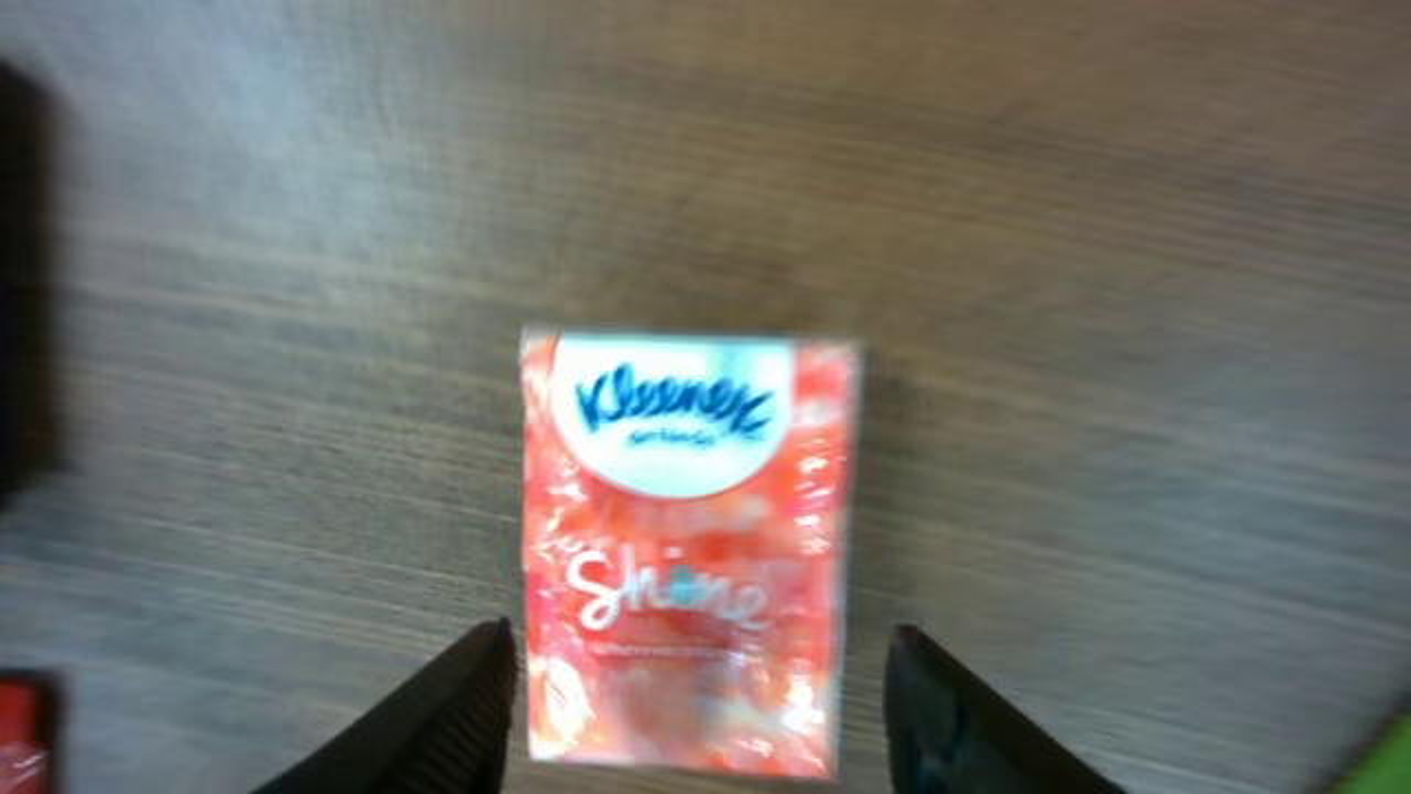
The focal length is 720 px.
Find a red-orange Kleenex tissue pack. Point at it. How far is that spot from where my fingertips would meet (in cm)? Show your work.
Where the fingertips would meet: pixel (697, 657), depth ~ 9.5 cm
Red-orange Kleenex tissue pack: pixel (688, 554), depth ~ 11.1 cm
Forward = object depth - fingertip depth = 11.1 - 9.5 = 1.6 cm
Right of the fingertips ~ -0.1 cm
Down from the fingertips ~ -1.0 cm
Straight-line distance = sqrt(forward**2 + right**2 + down**2) = sqrt(1.6**2 + (-0.1)**2 + (-1.0)**2) = 1.9 cm
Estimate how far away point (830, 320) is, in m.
0.136
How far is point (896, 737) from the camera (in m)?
0.088
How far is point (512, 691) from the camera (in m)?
0.094
